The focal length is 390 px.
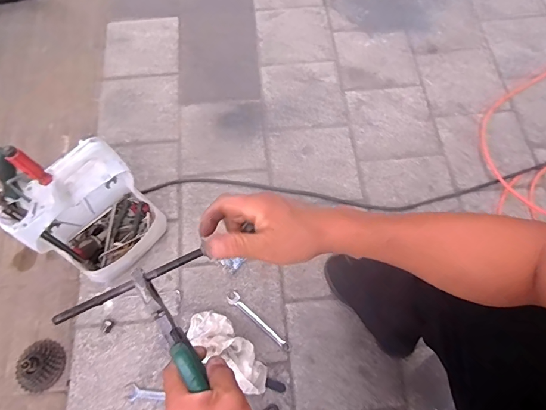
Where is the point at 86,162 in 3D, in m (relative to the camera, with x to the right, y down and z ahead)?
(-0.343, -0.077, 0.715)

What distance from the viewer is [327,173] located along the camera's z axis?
1.090 m

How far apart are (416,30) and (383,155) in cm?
51.4

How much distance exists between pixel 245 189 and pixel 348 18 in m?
0.738

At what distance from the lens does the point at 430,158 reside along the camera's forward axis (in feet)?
3.642

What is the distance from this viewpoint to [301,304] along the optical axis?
0.946 m

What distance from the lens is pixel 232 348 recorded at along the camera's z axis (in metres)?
0.873

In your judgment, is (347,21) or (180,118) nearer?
(180,118)

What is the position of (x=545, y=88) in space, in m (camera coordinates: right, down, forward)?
(0.835, -0.358, 1.193)

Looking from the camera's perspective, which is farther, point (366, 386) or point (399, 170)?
point (399, 170)

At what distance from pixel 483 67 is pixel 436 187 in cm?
48.1

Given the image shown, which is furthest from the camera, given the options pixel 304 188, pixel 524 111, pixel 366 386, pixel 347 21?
pixel 347 21

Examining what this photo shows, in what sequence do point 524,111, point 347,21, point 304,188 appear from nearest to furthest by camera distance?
1. point 304,188
2. point 524,111
3. point 347,21

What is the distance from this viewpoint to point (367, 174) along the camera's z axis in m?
1.094

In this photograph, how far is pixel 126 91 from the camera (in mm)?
1209

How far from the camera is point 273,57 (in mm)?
1255

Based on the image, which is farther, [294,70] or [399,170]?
[294,70]

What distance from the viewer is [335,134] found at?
114.2cm

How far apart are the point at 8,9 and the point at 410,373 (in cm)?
164.4

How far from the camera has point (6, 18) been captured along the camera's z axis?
4.266ft

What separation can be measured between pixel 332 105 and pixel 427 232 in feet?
2.751

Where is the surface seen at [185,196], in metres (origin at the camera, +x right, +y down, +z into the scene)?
(-0.241, -0.022, 1.065)

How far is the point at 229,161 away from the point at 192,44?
0.469 metres
